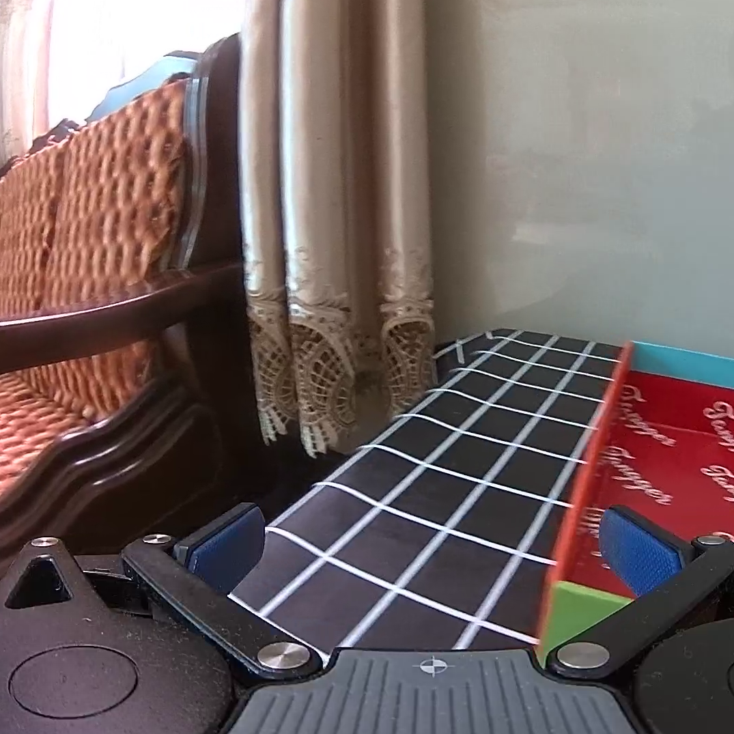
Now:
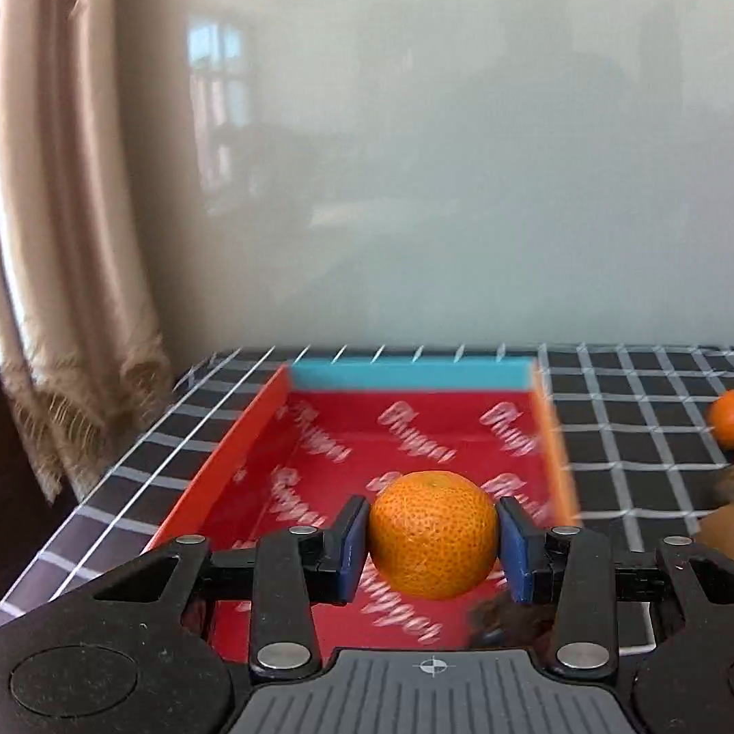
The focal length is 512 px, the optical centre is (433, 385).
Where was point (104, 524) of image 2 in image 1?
[413, 463]
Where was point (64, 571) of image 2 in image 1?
[365, 503]
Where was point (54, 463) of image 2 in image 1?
[286, 404]
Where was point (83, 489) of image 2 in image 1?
[315, 435]
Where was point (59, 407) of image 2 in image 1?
[314, 347]
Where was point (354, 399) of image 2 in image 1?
[680, 389]
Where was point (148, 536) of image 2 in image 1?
[475, 485]
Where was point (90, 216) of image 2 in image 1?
[383, 164]
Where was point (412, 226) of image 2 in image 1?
[708, 242]
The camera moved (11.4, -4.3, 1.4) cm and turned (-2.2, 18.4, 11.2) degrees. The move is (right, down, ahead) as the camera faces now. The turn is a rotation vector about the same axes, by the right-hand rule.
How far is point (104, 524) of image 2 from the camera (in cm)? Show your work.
Match in image 1: (413, 463)
Lens distortion: too large to triangulate
Depth by eye ~ 27.2 cm
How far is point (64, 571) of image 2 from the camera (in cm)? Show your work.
Match in image 1: (365, 503)
Lens distortion: too large to triangulate
Depth by eye ~ 23.0 cm
